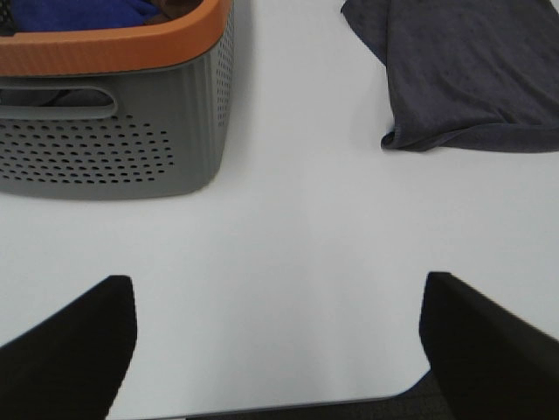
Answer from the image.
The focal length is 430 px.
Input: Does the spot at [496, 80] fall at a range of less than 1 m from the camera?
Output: Yes.
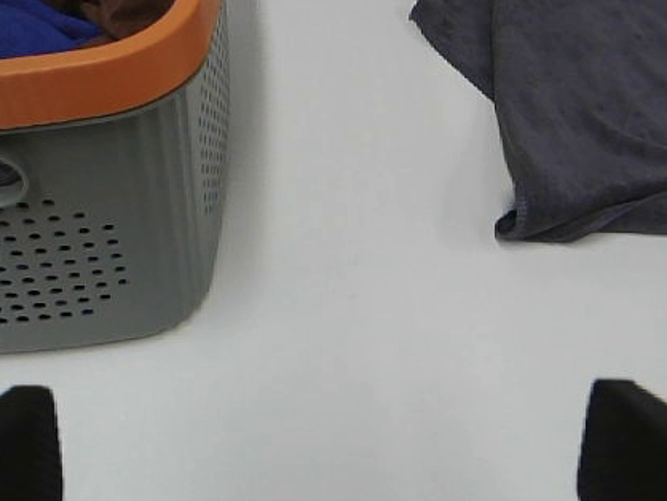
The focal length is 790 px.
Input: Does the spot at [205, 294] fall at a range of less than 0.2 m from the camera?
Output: No.
